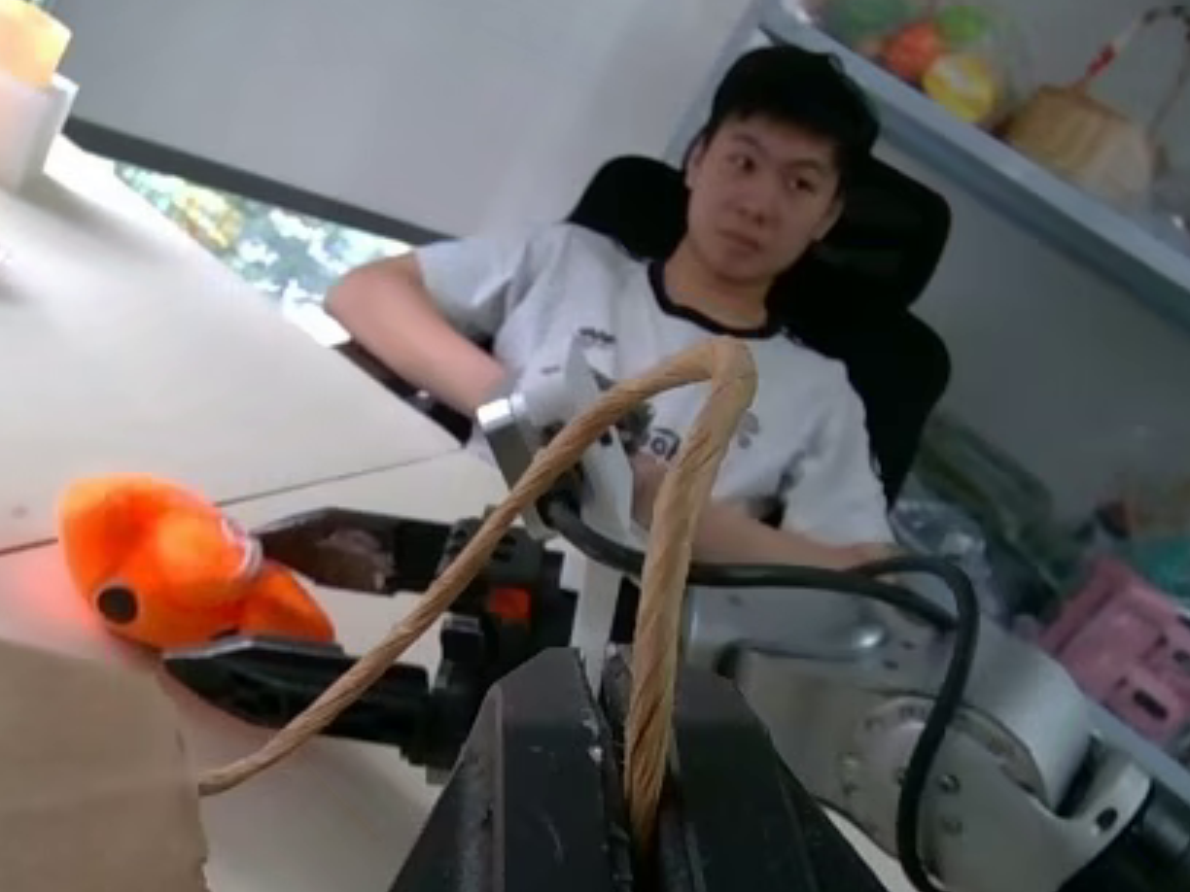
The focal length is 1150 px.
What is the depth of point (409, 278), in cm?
116.4
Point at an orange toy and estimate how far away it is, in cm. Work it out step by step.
Position in the image: (170, 575)
Opposite edges: (192, 492), (200, 643)
Size in the image = sqrt((200 - 192)^2 + (643 - 492)^2) = 151 px
True size: about 4.9 cm
Distance from the camera = focal length * true size / size in the image = 1150 * 4.9 / 151 = 37.3 cm
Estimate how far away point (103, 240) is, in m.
0.704
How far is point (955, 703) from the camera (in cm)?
29.4
